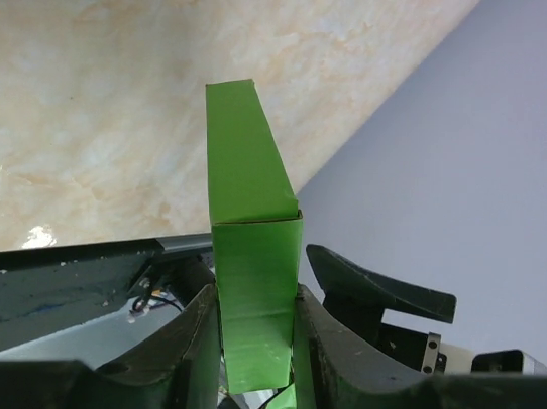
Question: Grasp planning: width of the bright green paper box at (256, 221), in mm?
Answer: Best guess: 24 mm.

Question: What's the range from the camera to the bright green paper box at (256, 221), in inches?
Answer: Roughly 4.1 in from the viewpoint.

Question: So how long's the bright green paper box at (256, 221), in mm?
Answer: around 132 mm

